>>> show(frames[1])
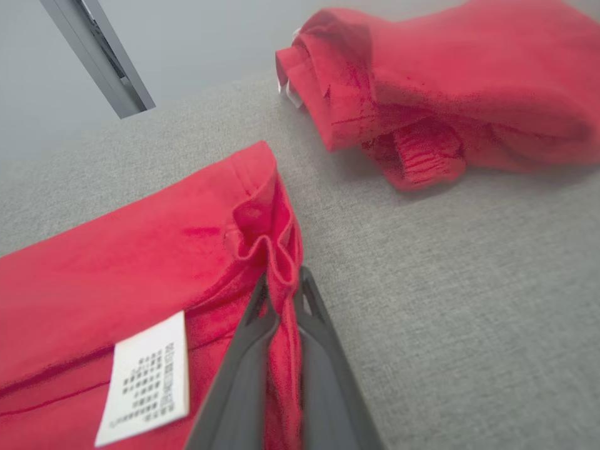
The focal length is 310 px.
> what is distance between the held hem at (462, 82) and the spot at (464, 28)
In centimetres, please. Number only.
6.2
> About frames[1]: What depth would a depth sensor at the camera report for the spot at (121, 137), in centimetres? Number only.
25.0
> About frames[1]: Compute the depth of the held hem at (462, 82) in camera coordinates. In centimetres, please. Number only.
11.7
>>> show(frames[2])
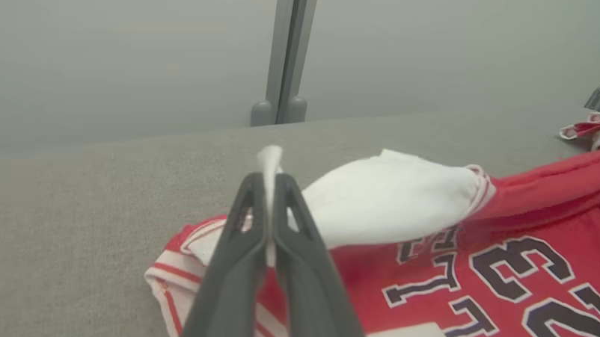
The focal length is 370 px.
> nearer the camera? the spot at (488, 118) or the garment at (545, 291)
garment at (545, 291)
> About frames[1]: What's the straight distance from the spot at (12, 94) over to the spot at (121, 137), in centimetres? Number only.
41.4
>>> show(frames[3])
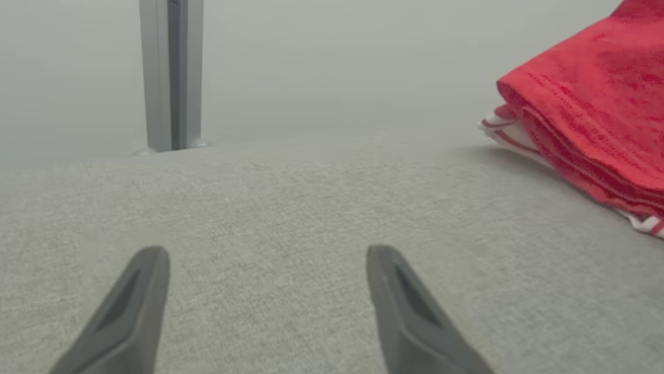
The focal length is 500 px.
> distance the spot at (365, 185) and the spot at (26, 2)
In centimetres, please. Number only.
39.0
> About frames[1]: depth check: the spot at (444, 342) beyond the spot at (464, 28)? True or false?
false
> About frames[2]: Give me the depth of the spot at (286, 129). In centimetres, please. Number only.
38.8
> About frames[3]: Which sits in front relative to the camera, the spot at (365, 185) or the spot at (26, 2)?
spot at (365, 185)
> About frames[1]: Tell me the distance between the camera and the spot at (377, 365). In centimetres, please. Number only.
9.8
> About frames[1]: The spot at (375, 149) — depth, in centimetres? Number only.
14.7
